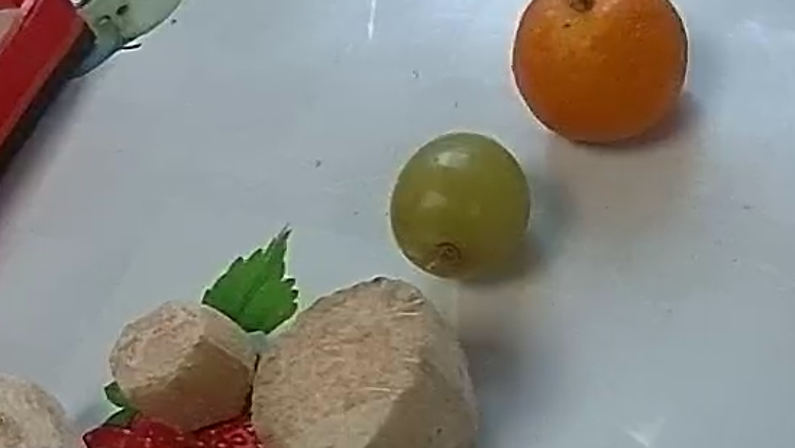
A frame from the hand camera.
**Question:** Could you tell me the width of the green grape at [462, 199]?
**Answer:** 2.6cm.

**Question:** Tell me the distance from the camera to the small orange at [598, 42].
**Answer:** 16.1cm.

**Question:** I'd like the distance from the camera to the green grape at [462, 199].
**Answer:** 15.9cm.

